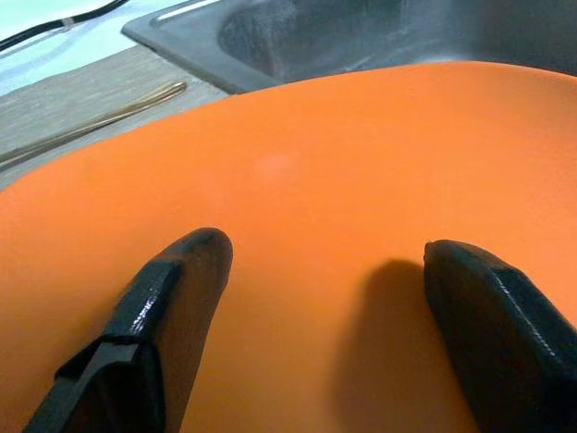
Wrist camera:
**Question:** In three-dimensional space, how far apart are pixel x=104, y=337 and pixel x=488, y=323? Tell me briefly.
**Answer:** About 6.9 centimeters.

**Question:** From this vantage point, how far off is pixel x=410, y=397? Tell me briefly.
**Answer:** About 8.0 centimeters from the camera.

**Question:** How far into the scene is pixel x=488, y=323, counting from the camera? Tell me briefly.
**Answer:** Depth: 7.0 centimeters.

